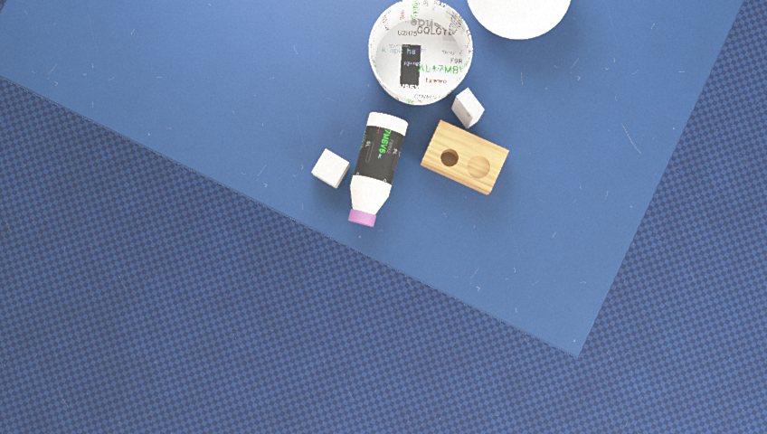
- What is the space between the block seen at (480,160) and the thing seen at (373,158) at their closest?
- 1.0 in
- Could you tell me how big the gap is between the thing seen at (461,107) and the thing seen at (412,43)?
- 0.4 in
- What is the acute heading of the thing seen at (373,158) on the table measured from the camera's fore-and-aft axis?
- 14°
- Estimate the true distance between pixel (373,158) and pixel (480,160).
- 4.9 in
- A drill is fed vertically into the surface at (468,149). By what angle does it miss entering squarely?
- 0°
